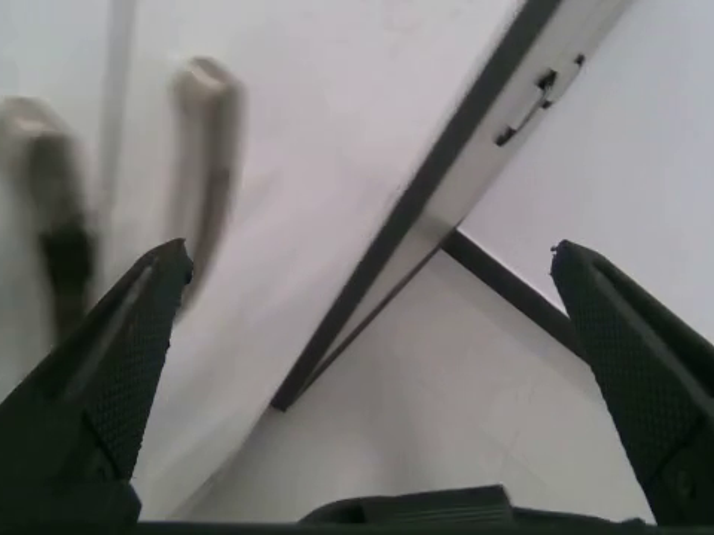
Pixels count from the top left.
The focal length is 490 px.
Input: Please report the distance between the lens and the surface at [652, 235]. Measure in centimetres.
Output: 98 cm
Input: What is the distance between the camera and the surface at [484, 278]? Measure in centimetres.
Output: 118 cm
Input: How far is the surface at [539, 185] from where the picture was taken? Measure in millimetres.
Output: 1022 mm
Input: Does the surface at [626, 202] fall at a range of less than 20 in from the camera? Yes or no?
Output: no
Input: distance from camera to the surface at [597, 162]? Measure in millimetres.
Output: 959 mm
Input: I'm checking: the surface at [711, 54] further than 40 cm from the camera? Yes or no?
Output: yes
